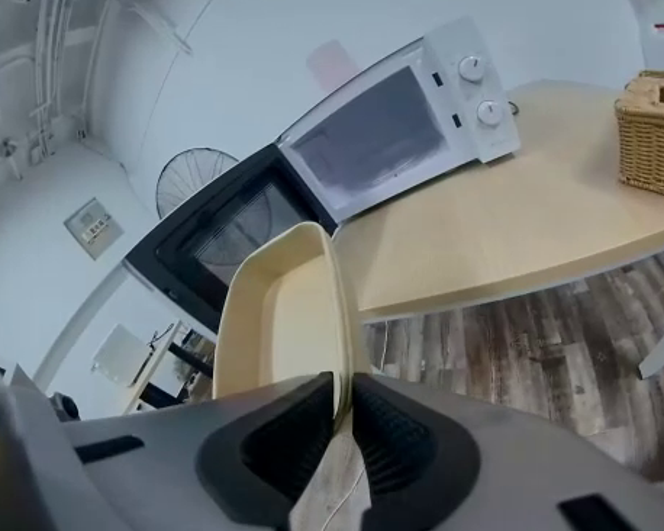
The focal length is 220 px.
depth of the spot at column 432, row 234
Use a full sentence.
From where the picture was taken, the spot at column 432, row 234 is about 335 millimetres away.
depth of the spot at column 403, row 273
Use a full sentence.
From where the picture was taken, the spot at column 403, row 273 is about 315 millimetres away.
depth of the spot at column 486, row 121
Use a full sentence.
From where the picture was taken, the spot at column 486, row 121 is about 295 millimetres away.
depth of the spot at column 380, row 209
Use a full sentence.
From where the picture was taken, the spot at column 380, row 209 is about 518 millimetres away.
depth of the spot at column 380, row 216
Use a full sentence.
From where the picture was taken, the spot at column 380, row 216 is about 494 millimetres away.
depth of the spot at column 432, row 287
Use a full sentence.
From where the picture was taken, the spot at column 432, row 287 is about 260 millimetres away.
